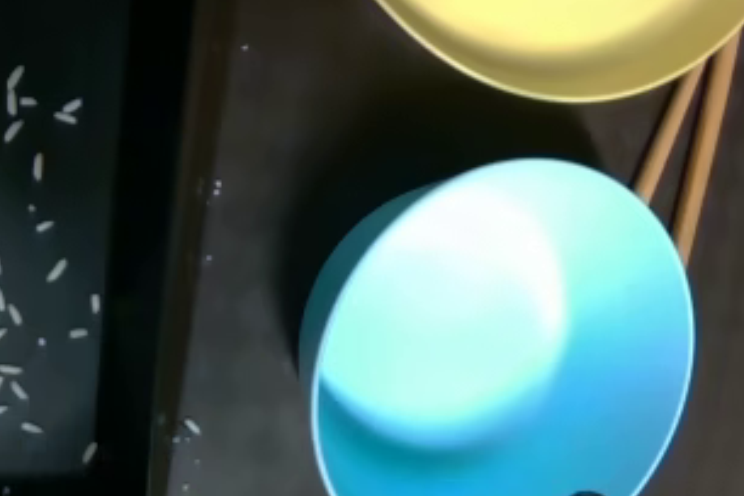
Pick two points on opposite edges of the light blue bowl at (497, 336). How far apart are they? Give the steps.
True size ≈ 11.6 cm
Edge pixels: (312, 418), (692, 323)
Size in pixels = √((692 - 312)² + (418 - 323)²) = 392 px
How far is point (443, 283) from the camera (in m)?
0.25
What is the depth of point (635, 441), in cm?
24.8
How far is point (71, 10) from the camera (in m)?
0.20
